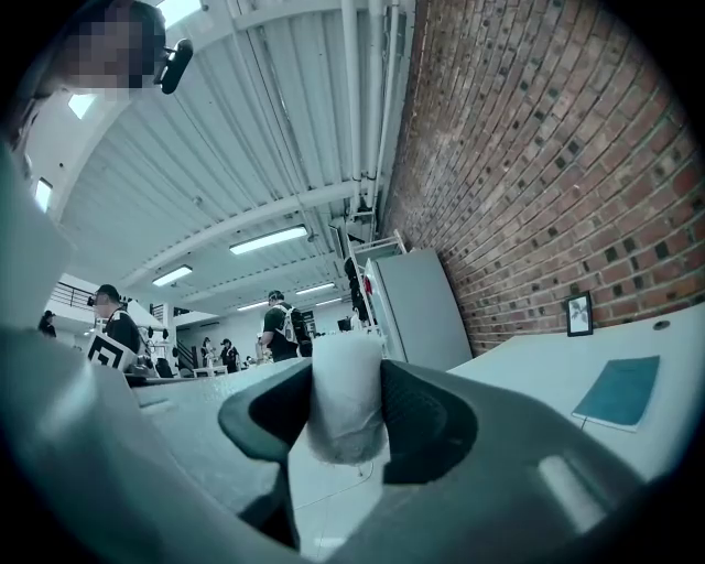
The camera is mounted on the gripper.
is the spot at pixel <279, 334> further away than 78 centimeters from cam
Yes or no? Yes
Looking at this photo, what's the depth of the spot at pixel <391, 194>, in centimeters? Estimated at 186.3 centimeters.
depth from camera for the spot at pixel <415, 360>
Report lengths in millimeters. Roughly 1003 millimeters.
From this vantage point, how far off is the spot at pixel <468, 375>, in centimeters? It's roughly 55.5 centimeters from the lens.
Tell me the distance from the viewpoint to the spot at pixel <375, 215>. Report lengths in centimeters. 228.7 centimeters from the camera.
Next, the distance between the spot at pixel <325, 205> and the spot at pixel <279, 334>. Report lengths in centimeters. It comes to 193.0 centimeters.
